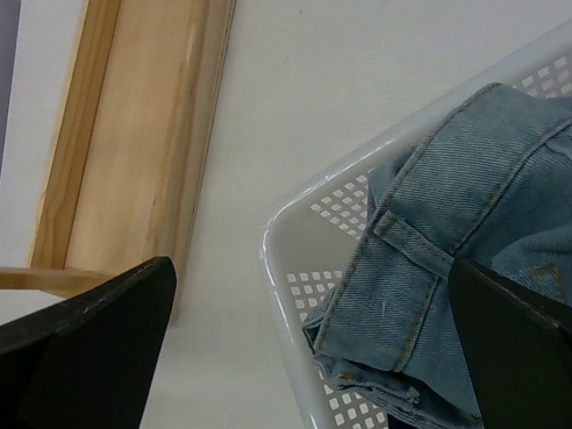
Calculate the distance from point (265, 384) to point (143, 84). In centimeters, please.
40.0
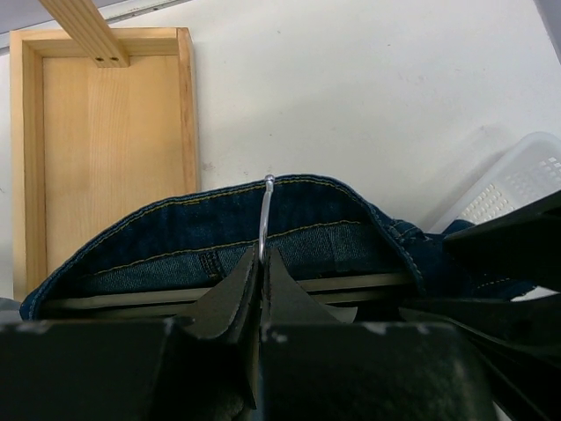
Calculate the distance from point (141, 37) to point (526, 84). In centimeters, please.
61.4
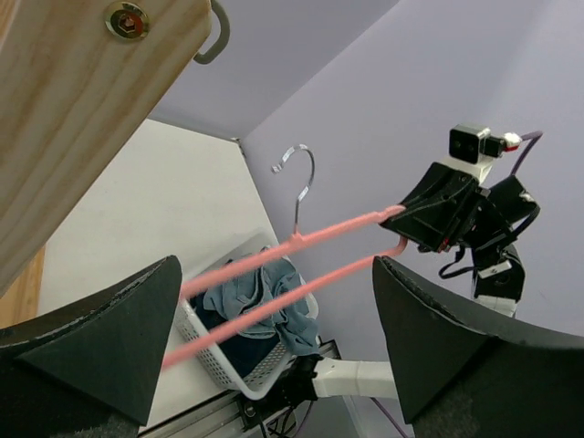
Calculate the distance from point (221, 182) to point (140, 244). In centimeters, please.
35.5
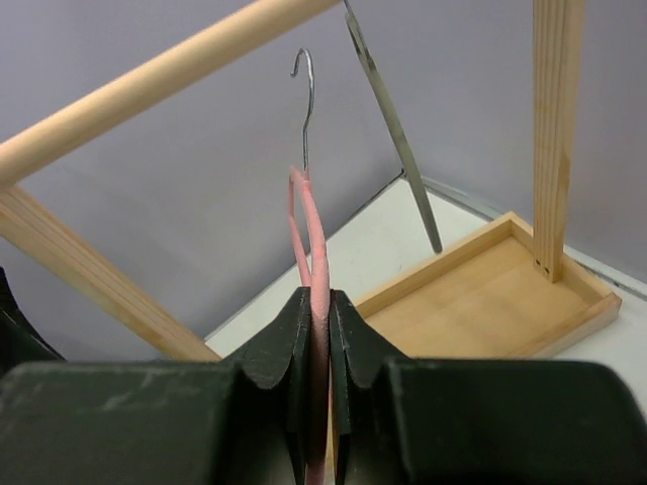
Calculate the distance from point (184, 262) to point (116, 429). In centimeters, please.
81.3
